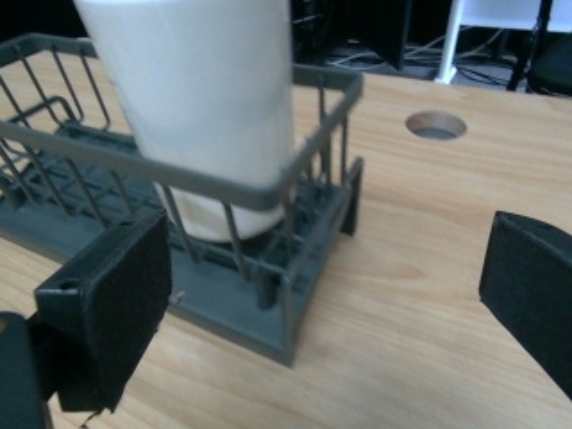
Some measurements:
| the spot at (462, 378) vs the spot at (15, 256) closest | The spot at (462, 378) |
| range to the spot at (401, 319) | 198 mm |
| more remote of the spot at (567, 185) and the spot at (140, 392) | The spot at (567, 185) |
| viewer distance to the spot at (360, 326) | 197 mm |
